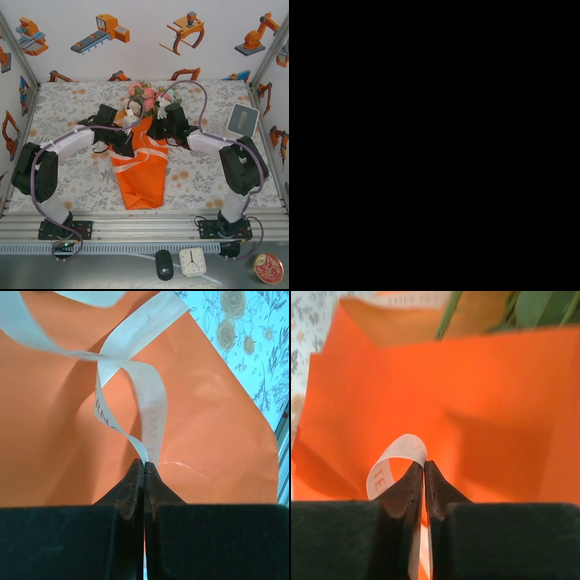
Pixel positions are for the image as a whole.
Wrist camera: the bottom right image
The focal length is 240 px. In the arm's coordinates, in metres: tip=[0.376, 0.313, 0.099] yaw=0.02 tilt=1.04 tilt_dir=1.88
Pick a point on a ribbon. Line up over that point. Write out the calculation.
Ribbon: pixel (396, 453)
Spot straight below the gripper: (441, 464)
Error right in the image ≈ -0.016 m
Error up in the image ≈ 0.007 m
Image right, in the arm's axes = (cos(yaw), sin(yaw)) = (cos(0.02), sin(0.02)) = (1.000, 0.020)
Image up, in the arm's axes = (-sin(yaw), cos(yaw)) = (-0.020, 1.000)
Move = error right * image right + error up * image up = -0.016 * (1.000, 0.020) + 0.007 * (-0.020, 1.000) = (-0.016, 0.007) m
New position = tip + move = (0.376, 0.313) + (-0.016, 0.007) = (0.360, 0.320) m
Distance to move = sqrt((-0.016)^2 + 0.007^2) = 0.017 m
Lined up to begin with (within 0.02 m)? 0.017 < 0.02, so yes
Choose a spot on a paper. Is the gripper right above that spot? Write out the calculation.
Paper: pixel (503, 405)
Spot straight below the gripper: (441, 464)
Error right in the image ≈ 0.047 m
Error up in the image ≈ 0.038 m
Image right, in the arm's axes = (cos(yaw), sin(yaw)) = (cos(0.02), sin(0.02)) = (1.000, 0.020)
Image up, in the arm's axes = (-sin(yaw), cos(yaw)) = (-0.020, 1.000)
Move = error right * image right + error up * image up = 0.047 * (1.000, 0.020) + 0.038 * (-0.020, 1.000) = (0.046, 0.039) m
New position = tip + move = (0.376, 0.313) + (0.046, 0.039) = (0.422, 0.352) m
Distance to move = sqrt(0.046^2 + 0.039^2) = 0.060 m
Lined up (within 0.02 m)? 0.060 >= 0.02, so no
